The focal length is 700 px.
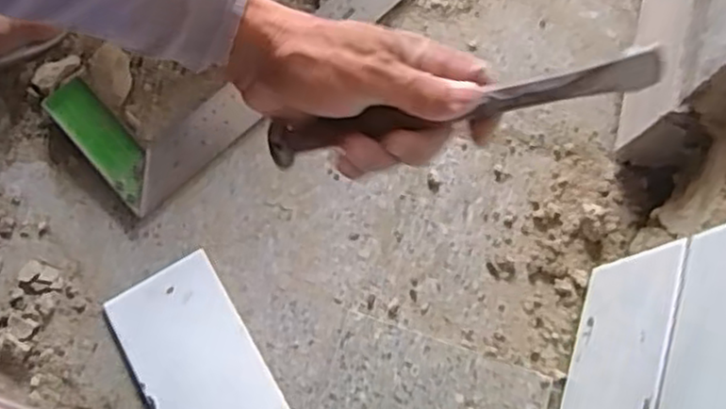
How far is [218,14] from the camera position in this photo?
340 millimetres

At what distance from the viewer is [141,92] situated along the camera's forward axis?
0.557 m

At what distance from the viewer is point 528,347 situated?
53.9 centimetres

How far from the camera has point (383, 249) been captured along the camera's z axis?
0.551m

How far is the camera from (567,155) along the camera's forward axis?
578mm

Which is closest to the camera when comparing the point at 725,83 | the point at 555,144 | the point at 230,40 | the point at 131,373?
the point at 230,40

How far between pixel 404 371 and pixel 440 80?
24.3 centimetres

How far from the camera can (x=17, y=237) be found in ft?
1.748

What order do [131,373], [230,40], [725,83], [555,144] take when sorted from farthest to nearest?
[555,144], [131,373], [725,83], [230,40]

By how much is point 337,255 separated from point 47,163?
0.245 m

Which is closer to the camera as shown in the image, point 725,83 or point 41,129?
point 725,83

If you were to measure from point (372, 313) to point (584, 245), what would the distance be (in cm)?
16.9

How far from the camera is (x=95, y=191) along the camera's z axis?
54.8 cm

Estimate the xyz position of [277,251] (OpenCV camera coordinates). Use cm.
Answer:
(-6.7, 3.6, 54.5)

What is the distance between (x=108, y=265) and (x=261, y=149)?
150 mm

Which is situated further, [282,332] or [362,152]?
[282,332]

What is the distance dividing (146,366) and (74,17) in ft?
0.890

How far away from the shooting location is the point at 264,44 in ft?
1.122

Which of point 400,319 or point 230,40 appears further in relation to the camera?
point 400,319

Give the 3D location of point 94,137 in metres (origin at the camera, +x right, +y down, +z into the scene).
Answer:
(-0.214, -0.053, 0.541)

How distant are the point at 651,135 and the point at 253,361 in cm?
32.6

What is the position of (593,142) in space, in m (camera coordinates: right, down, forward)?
(0.182, -0.050, 0.580)

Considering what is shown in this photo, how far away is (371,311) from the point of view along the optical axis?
538 mm
